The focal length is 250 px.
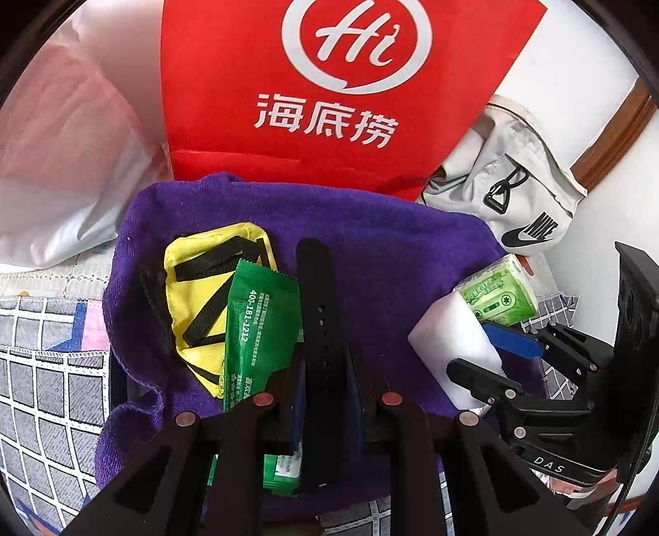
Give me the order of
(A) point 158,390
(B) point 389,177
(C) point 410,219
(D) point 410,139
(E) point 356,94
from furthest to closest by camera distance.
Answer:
1. (C) point 410,219
2. (B) point 389,177
3. (D) point 410,139
4. (E) point 356,94
5. (A) point 158,390

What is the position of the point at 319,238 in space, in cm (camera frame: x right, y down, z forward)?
(-0.5, -3.9, 20.2)

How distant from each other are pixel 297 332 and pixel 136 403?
0.096 metres

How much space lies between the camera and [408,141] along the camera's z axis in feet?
0.530

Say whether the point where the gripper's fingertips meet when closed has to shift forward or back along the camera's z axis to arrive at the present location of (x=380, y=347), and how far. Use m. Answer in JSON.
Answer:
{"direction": "forward", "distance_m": 0.048}

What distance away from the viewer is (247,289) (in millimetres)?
124

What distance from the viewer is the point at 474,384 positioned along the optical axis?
0.127 metres

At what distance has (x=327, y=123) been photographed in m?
0.143

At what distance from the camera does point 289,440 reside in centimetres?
6.3

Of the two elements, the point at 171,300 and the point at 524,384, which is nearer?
the point at 171,300

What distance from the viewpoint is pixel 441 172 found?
0.737 ft

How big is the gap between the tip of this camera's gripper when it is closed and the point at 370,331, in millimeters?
61

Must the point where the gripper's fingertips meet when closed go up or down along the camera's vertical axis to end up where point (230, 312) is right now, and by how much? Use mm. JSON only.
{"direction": "up", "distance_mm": 22}

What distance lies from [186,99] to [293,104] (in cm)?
7.0

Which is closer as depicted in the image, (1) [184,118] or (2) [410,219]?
(1) [184,118]

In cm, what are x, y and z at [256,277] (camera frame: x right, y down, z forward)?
(-3.6, -0.5, 12.8)

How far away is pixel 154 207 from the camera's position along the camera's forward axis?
0.135m

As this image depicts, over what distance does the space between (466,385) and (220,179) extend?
0.215 m

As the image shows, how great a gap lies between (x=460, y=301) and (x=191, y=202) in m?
0.205

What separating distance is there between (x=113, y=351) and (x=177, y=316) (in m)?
0.046

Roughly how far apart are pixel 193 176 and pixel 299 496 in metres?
0.230

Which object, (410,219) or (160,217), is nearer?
(160,217)

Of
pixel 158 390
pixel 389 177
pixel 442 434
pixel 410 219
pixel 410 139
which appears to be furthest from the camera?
pixel 410 219

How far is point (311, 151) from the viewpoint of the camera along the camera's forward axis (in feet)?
0.537

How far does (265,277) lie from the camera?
0.426ft

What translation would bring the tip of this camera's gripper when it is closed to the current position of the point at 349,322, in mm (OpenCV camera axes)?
(17, -9, 49)

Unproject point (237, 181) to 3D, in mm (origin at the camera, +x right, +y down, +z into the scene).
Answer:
(-63, -75, 163)
